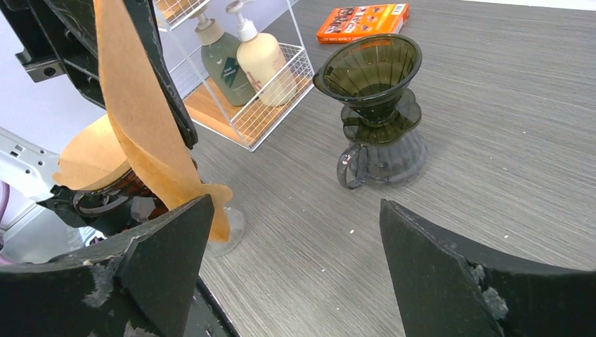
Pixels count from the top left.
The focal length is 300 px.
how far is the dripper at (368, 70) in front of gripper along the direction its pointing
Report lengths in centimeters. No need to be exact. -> 24
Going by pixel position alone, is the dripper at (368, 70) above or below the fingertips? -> above
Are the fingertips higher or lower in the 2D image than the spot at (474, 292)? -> higher
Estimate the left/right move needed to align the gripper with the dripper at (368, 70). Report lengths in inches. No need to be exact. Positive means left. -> -3
